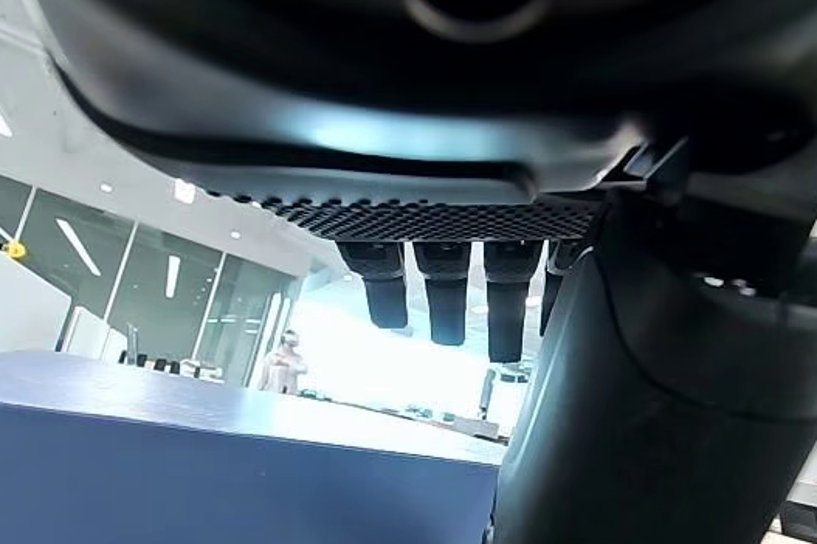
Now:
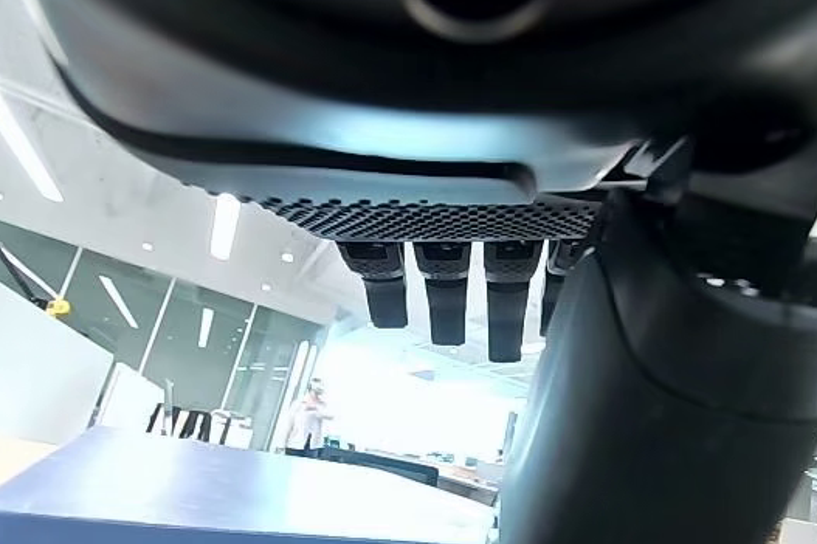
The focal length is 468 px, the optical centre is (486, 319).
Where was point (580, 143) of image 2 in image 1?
on the gripper
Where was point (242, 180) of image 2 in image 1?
on the gripper
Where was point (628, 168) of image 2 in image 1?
on the gripper
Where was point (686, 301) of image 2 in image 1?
on the gripper
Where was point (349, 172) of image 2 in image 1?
on the gripper
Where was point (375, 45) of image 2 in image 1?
on the gripper
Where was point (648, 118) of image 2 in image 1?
on the gripper
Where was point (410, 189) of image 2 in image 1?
on the gripper
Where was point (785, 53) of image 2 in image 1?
on the gripper
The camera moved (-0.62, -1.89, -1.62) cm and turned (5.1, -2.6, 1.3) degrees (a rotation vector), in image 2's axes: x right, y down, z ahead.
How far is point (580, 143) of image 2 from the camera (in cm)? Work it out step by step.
In image 1: it moves with the camera, so can't triangulate
Depth ≈ 5.5 cm
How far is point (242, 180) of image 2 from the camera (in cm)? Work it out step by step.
In image 1: it moves with the camera, so can't triangulate
Depth ≈ 6.6 cm
